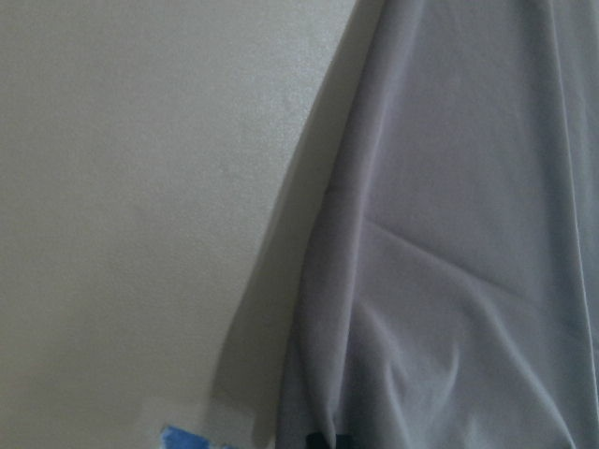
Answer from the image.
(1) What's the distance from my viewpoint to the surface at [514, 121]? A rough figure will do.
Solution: 26 cm
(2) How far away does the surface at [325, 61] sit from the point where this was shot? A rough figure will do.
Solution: 19 cm
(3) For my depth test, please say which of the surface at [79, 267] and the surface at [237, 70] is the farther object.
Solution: the surface at [237, 70]
